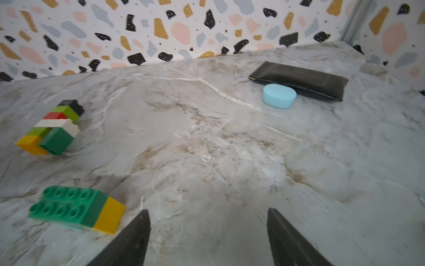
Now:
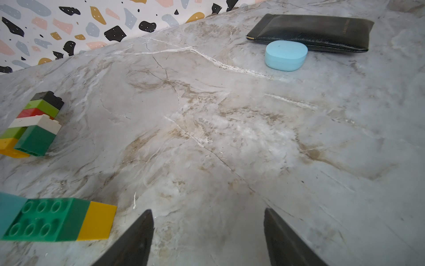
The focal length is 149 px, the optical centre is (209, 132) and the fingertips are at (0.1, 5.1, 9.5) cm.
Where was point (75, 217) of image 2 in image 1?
[96, 207]
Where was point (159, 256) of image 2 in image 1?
[160, 253]
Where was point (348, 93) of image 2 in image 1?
[327, 131]
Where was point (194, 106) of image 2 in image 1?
[201, 127]
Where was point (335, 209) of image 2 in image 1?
[313, 224]
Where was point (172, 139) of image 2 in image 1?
[180, 153]
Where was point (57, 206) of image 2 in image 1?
[85, 194]
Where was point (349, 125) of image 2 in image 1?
[327, 157]
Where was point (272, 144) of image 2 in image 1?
[264, 166]
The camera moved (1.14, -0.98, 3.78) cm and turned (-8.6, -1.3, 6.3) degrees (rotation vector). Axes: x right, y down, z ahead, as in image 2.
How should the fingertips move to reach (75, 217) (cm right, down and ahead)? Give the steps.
In image 1: (96, 207)
Lens distortion: small
Corrected for the turn = (96, 207) rotated by (8.6, 1.3, -6.3) degrees = (115, 190)
Parallax in x = 115 - 75 = 40 px
Pixels from centre = 115 - 209 = -94 px
Depth = (focal length · move right - pixels from centre · move ahead) / parallax = (149 · 1.14 - (-94) · 3.78) / 40 = (169.86 - (-355.32)) / 40 = 525.18 / 40 = 13.1 cm
Right of the camera ≈ -11.7 cm
Down from the camera ≈ 7.0 cm
Offset = (right, down, depth) - fingertips = (-11.7, 7.0, 13.1) - (0.1, 5.1, 9.5) = (-11.8, 1.9, 3.6) cm
Between the fingers? no
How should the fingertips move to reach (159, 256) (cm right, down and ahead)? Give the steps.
In image 1: (160, 253)
Lens distortion: small
Corrected for the turn = (160, 253) rotated by (8.6, 1.3, -6.3) degrees = (179, 223)
Parallax in y = 223 - 256 = -33 px
Pixels from centre = 223 - 132 = 91 px
Depth = (focal length · move down - pixels from centre · move ahead) / parallax = (149 · (-0.98) - 91 · 3.78) / (-33) = (-146.02 - 343.98) / (-33) = -490 / (-33) = 14.8 cm
Right of the camera ≈ -5.0 cm
Down from the camera ≈ 11.5 cm
Offset = (right, down, depth) - fingertips = (-5.0, 11.5, 14.8) - (0.1, 5.1, 9.5) = (-5.1, 6.4, 5.3) cm
Between the fingers? no
